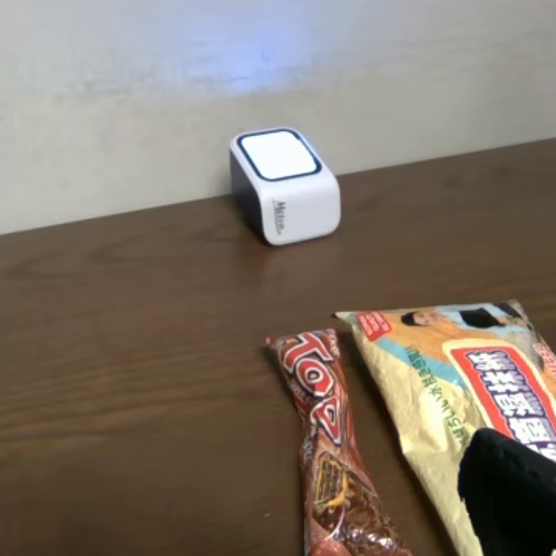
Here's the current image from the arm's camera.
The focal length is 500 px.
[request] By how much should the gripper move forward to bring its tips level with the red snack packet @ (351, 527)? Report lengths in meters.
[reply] about 0.088 m
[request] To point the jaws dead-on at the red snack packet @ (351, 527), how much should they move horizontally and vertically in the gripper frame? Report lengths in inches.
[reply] 2.5 in right, then 5.3 in down
